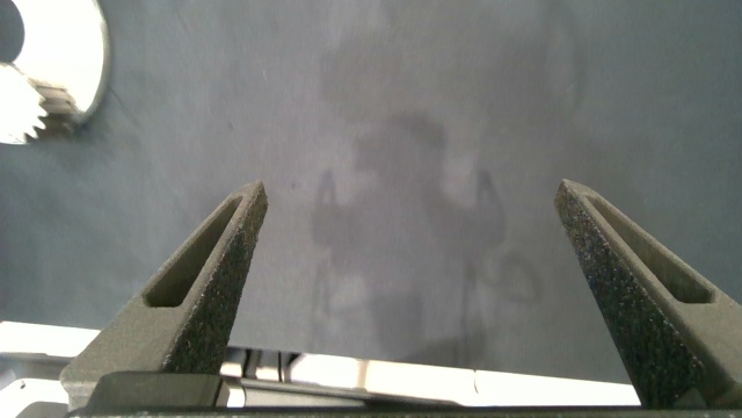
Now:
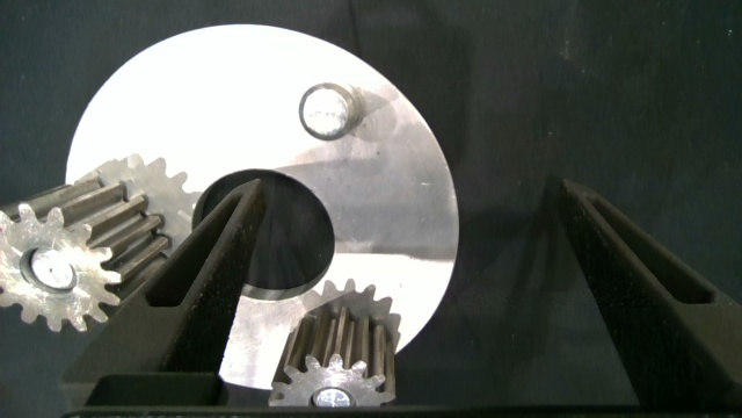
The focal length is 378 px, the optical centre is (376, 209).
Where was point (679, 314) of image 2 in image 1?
on the gripper
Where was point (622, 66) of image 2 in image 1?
out of view
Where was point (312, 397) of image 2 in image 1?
out of view
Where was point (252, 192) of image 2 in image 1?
on the gripper
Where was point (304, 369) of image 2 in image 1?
out of view
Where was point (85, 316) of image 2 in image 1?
out of view
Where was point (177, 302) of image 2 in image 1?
on the gripper
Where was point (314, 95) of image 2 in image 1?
out of view
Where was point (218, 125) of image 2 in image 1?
out of view
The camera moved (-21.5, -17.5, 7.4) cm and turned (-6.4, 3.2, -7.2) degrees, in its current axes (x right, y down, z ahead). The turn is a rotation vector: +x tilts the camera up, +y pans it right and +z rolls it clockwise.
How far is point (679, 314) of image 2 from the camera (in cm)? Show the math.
Match in image 1: it moves with the camera, so can't triangulate
Estimated depth ≈ 7.3 cm
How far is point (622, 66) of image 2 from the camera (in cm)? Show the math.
Match in image 1: out of view, so can't triangulate
Estimated depth ≈ 12.1 cm
